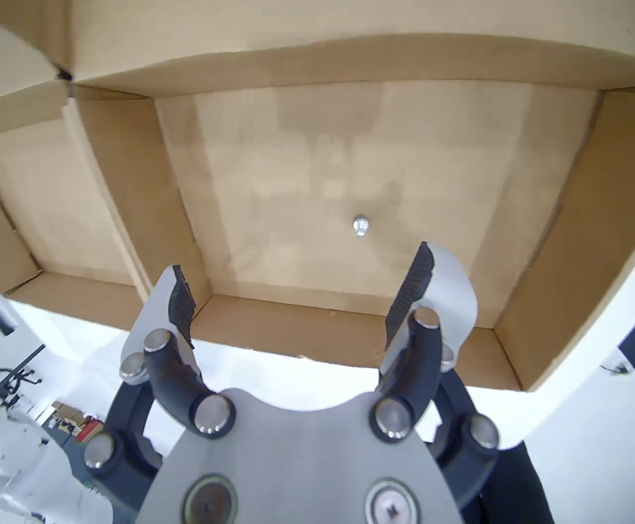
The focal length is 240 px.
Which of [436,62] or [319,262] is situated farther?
[319,262]

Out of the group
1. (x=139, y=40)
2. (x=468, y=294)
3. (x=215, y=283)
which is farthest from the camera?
(x=215, y=283)

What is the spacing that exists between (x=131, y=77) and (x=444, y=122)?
0.190 metres

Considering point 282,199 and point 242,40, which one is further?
point 282,199

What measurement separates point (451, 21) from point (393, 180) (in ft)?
0.333

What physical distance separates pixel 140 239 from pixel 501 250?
28.7cm

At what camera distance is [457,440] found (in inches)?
2.58

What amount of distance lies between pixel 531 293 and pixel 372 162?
0.164 m

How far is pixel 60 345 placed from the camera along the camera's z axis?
0.511 metres

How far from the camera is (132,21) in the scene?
0.344 ft

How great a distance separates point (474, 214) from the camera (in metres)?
0.173

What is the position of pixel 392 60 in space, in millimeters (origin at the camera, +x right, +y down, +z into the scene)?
(44, -97, 113)

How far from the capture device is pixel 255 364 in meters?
0.362

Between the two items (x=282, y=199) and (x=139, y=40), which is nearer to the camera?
(x=139, y=40)

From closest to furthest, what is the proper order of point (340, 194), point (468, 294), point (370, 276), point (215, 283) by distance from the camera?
point (468, 294) < point (340, 194) < point (370, 276) < point (215, 283)

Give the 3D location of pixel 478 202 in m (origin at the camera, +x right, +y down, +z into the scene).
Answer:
(0.128, -0.039, 0.168)

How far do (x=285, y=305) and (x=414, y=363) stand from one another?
20.1 centimetres

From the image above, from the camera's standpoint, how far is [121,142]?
6.45 inches

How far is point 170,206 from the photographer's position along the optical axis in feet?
0.698

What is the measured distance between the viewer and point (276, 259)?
0.239m

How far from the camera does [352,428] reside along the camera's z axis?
5.5 centimetres

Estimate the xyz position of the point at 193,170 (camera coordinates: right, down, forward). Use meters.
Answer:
(-0.097, -0.073, 0.208)

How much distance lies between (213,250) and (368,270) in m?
0.159
